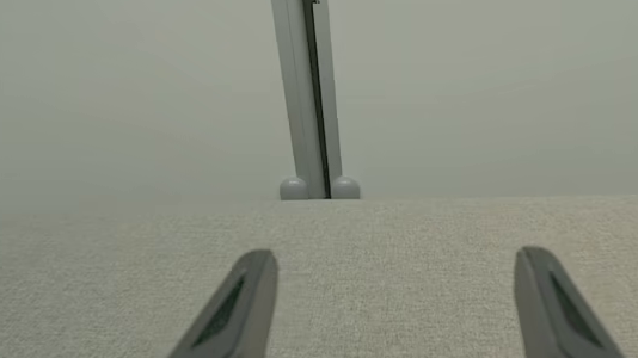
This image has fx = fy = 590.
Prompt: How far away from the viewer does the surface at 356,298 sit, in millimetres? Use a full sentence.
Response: Seen from the camera, the surface at 356,298 lies at a depth of 335 mm.

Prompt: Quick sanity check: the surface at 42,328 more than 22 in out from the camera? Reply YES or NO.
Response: NO

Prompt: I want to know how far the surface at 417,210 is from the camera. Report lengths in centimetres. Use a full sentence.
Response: The camera is separated from the surface at 417,210 by 44.3 cm.

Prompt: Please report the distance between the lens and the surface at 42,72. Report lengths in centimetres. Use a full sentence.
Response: Measured from the camera, the surface at 42,72 is 80.7 cm away.

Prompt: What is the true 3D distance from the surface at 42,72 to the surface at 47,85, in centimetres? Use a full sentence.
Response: The direct distance between the surface at 42,72 and the surface at 47,85 works out to 1.8 cm.

